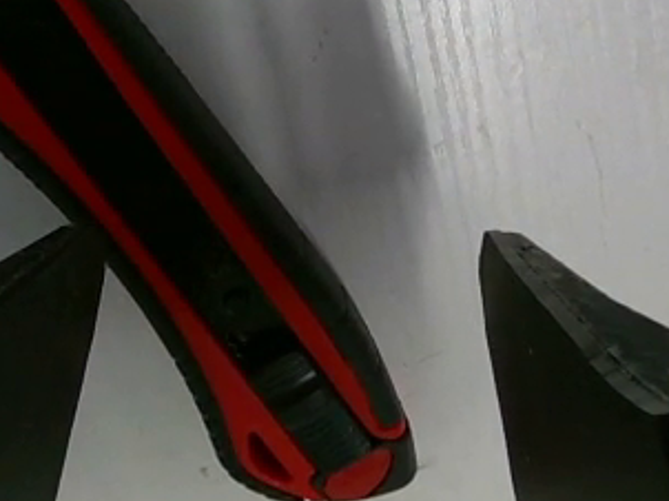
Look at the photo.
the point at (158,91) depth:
13.4 cm.
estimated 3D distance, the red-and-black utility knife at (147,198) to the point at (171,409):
7.0 cm.
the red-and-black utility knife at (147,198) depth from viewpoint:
14.2 cm.
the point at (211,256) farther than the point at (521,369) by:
2.6 cm.
